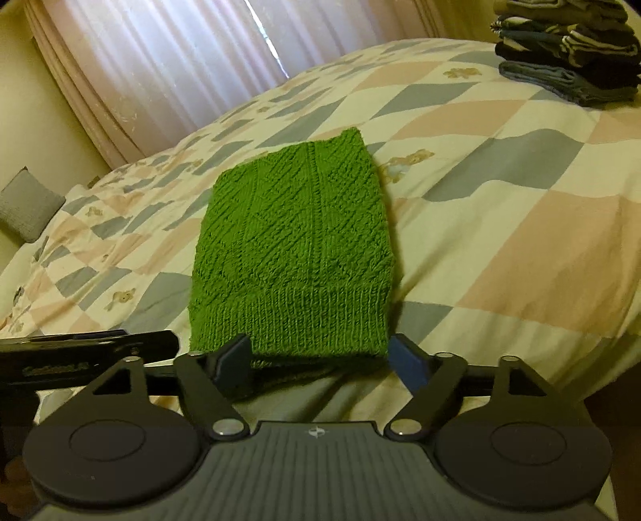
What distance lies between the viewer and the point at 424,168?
0.29 metres

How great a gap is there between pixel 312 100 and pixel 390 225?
0.68m

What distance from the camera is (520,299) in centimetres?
16.8

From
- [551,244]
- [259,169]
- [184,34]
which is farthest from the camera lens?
[184,34]

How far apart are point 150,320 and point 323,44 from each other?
6.364 feet

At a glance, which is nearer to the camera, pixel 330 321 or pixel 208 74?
pixel 330 321

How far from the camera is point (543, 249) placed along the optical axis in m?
0.17

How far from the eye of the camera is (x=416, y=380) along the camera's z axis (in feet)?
0.32

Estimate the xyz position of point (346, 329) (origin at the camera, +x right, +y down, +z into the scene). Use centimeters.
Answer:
(1.7, 3.7, 19.3)

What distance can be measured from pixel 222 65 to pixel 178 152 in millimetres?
945

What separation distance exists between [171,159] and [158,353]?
1.14 meters

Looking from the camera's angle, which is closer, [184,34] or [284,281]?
[284,281]

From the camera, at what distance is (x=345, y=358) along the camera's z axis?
18.7 cm

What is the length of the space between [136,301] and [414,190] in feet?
1.35

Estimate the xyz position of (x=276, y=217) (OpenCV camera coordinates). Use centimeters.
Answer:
(-4.0, -5.1, 27.1)

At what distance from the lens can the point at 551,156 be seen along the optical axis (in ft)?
0.73

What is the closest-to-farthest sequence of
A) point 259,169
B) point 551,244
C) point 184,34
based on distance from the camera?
point 551,244, point 259,169, point 184,34

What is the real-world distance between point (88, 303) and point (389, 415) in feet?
1.90

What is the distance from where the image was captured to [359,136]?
312mm

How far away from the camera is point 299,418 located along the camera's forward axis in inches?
7.64

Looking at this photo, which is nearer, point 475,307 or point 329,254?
point 475,307

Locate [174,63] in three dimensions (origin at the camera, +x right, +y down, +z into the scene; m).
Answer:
(-0.948, -1.367, 1.429)

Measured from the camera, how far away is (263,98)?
1.11 meters
